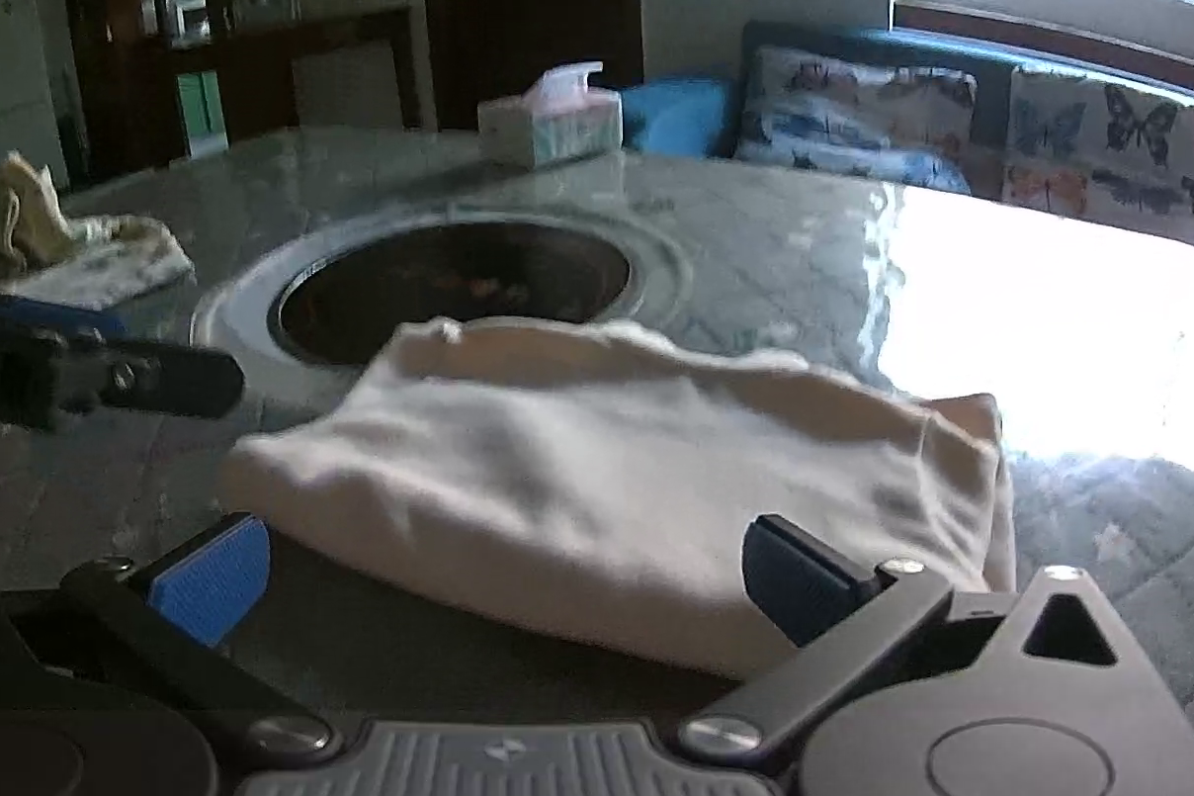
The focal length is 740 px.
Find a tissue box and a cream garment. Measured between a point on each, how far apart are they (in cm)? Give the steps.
Tissue box: at (518, 137), depth ≈ 67.5 cm
Cream garment: at (541, 477), depth ≈ 24.6 cm
Gap in the image plane ≈ 23.9 cm
Depth gap = 67.5 - 24.6 = 42.9 cm
Total distance = √(gap in the image plane² + depth gap²) = √(23.9² + 42.9²) = 49.1 cm
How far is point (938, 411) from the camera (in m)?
0.27
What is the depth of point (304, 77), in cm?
299.0
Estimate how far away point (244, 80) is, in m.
3.14
